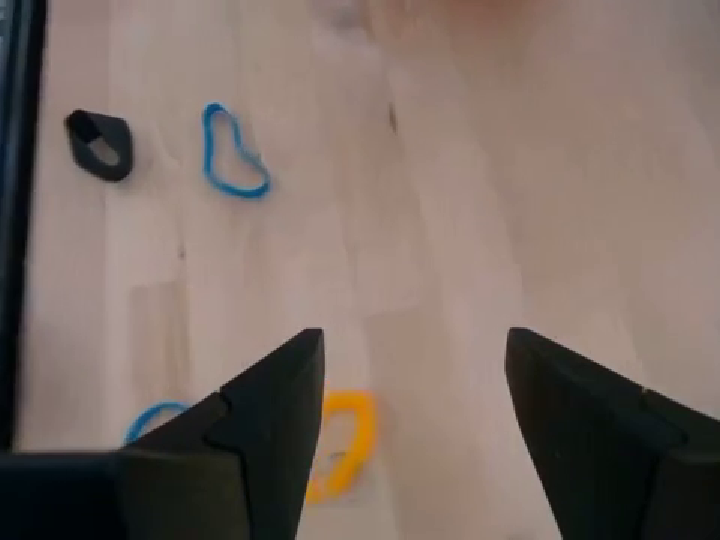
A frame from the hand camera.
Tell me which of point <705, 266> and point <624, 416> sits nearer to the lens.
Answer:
Point <624, 416>.
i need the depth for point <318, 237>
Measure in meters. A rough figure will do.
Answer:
Roughly 0.29 m.
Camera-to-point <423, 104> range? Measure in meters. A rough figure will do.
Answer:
Roughly 0.32 m.
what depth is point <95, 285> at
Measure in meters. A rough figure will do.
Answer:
Roughly 0.29 m.
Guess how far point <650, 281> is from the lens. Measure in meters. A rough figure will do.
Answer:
Roughly 0.27 m.
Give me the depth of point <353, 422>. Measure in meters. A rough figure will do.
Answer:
Roughly 0.25 m.
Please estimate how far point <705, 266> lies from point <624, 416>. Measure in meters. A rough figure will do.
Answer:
Roughly 0.26 m.
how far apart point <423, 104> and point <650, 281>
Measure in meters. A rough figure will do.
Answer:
Roughly 0.17 m.
